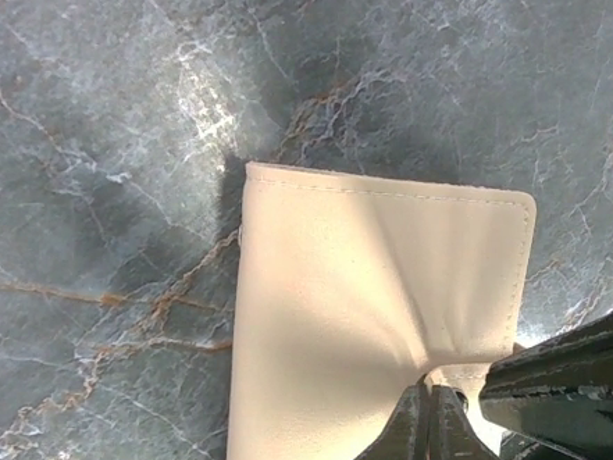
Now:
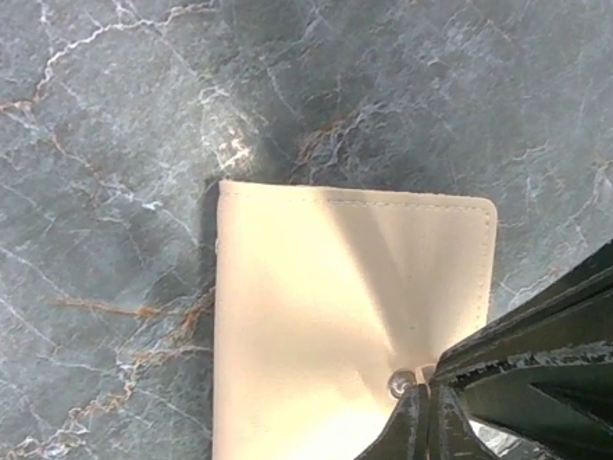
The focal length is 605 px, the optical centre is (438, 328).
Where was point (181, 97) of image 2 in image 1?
[155, 52]
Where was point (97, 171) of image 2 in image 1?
[53, 135]
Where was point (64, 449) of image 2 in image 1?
[12, 452]
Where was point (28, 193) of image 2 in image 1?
out of view
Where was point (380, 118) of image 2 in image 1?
[382, 88]
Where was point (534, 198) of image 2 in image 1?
[541, 183]
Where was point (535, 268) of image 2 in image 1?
[538, 259]
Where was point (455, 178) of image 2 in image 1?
[459, 159]
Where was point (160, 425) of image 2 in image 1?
[125, 425]
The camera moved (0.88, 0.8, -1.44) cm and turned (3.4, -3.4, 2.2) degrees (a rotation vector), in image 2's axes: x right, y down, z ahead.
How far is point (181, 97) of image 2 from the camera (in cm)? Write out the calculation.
In image 1: (155, 52)
Lens distortion: small
Without the rotation = (155, 52) rotated by (-3.4, 3.4, -2.2) degrees = (195, 110)
Parallax in x = 195 - 181 = 14 px
Pixels from centre = 195 - 438 = -243 px
Depth = (focal length * move right - pixels from centre * move ahead) / parallax = (605 * 0.88 - (-243) * (-1.44)) / 14 = (532.4 - 349.92) / 14 = 182.48 / 14 = 13.0 cm
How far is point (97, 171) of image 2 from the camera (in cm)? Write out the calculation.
In image 1: (53, 135)
Lens distortion: small
Without the rotation = (53, 135) rotated by (-3.4, 3.4, -2.2) degrees = (101, 193)
Parallax in y = 193 - 171 = 22 px
Pixels from centre = 193 - 328 = -135 px
Depth = (focal length * move down - pixels from centre * move ahead) / parallax = (605 * 0.8 - (-135) * (-1.44)) / 22 = (484 - 194.4) / 22 = 289.6 / 22 = 13.2 cm
